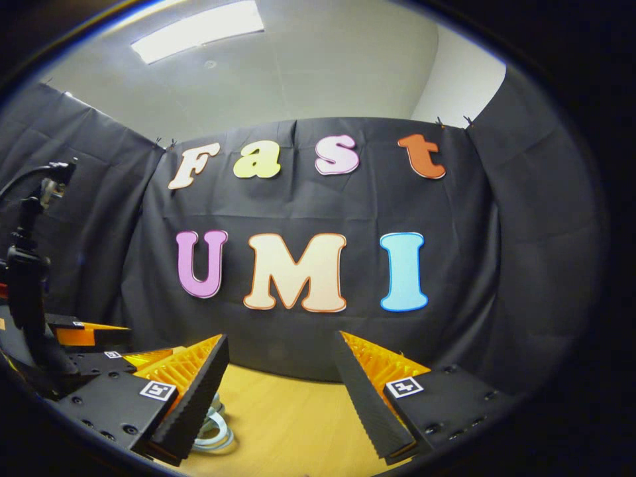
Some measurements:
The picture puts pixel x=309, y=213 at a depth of 81.5 cm.
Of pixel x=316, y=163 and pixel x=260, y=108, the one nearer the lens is pixel x=316, y=163.
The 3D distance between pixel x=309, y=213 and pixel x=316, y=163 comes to 28.4 cm.
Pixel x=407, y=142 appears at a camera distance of 87.0 cm.
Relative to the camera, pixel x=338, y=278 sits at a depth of 71.5 cm.
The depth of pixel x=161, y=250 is 80.6 cm.
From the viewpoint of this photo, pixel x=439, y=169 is 79.9 cm away.
